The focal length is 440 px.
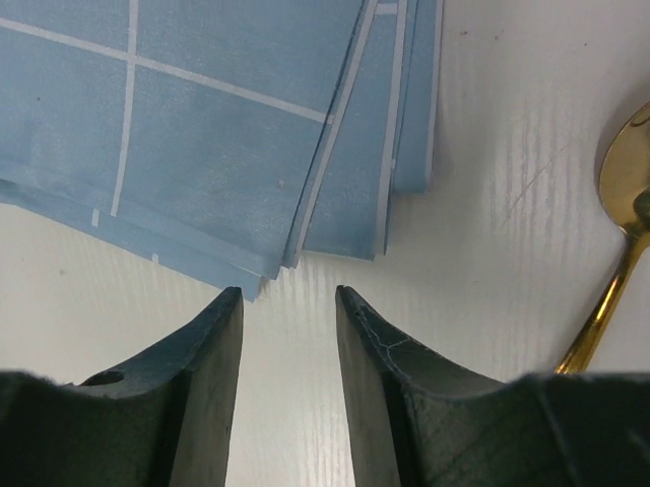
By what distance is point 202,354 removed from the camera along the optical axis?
0.281 feet

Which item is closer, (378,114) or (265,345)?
(378,114)

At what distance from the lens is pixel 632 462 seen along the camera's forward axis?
0.032m

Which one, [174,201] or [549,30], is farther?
[174,201]

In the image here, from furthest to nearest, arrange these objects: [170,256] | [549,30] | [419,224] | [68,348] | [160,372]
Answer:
[68,348], [170,256], [419,224], [549,30], [160,372]

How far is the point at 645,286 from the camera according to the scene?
14.0 centimetres

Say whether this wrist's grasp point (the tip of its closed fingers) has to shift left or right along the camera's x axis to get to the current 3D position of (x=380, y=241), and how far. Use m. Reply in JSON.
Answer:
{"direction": "right", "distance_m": 0.032}

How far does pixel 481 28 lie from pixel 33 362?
0.276m

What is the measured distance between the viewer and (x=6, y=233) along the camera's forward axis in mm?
215

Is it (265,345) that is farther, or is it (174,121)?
(265,345)

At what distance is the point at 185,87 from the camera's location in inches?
6.18

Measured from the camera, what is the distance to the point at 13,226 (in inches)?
8.33

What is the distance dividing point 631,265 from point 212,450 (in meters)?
0.131

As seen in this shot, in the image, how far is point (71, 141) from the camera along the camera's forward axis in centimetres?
17.3

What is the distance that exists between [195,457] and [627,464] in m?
0.065

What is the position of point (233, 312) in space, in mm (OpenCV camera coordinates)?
(-25, 19, 117)

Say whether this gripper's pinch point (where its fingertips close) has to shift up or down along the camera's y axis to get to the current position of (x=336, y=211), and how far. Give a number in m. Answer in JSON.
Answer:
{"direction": "up", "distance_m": 0.029}

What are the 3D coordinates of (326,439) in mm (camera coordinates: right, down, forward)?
(0, 88, 196)

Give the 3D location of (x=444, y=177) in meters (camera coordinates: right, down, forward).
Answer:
(0.039, -0.022, 0.147)

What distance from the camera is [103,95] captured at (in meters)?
0.165

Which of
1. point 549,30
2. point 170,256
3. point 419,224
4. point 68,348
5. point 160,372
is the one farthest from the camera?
point 68,348

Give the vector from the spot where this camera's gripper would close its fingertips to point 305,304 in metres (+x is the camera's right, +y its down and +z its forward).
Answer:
(0.005, 0.007, 0.028)

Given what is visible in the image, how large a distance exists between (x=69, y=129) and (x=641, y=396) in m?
0.196

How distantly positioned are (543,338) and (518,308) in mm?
13

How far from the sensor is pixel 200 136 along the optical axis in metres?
0.162

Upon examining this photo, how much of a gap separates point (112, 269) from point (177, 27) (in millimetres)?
113

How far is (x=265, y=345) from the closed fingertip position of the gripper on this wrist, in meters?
0.050
